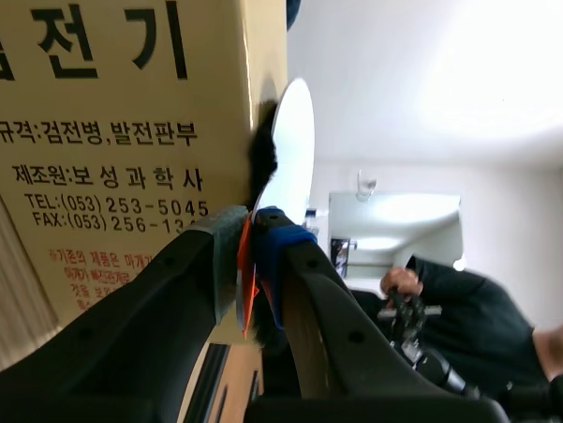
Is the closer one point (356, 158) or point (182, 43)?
point (182, 43)

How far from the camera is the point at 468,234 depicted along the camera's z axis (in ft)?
7.852

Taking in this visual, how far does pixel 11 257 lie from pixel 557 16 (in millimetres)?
1616

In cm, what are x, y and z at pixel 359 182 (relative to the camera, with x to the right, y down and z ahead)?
(54.4, -20.3, 256.1)

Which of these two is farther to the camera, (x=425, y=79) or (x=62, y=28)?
(x=425, y=79)

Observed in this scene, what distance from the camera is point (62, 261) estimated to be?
0.154 meters

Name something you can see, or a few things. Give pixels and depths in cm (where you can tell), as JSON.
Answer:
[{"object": "disc", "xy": [294, 142]}, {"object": "tan box", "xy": [111, 128], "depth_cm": 11.9}]

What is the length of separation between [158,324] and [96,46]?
84 millimetres

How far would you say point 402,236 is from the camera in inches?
118.06

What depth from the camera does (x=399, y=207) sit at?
2.639m

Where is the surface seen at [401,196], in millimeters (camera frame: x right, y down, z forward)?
(817, -102, 2486)

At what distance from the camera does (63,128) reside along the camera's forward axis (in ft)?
0.400

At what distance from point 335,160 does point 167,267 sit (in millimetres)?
2527

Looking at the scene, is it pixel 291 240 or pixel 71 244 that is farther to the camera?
pixel 71 244

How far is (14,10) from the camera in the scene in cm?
10.5

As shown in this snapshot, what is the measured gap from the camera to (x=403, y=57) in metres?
1.470

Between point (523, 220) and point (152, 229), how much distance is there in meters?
2.761

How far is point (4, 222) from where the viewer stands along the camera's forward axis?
5.69 inches
